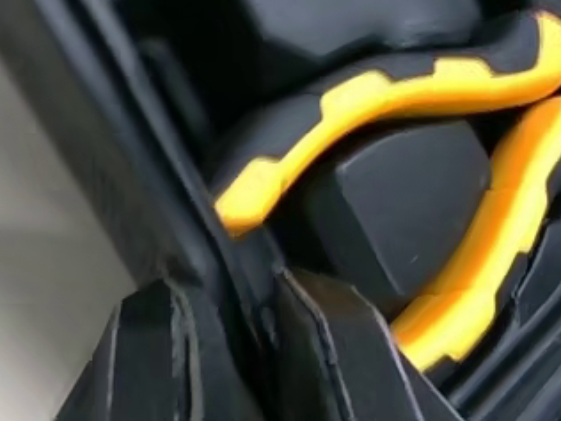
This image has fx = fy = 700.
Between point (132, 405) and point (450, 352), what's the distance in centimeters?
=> roughly 6.7 centimeters
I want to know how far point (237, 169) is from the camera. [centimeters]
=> roughly 10.4 centimeters
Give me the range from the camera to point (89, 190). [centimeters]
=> roughly 10.8 centimeters
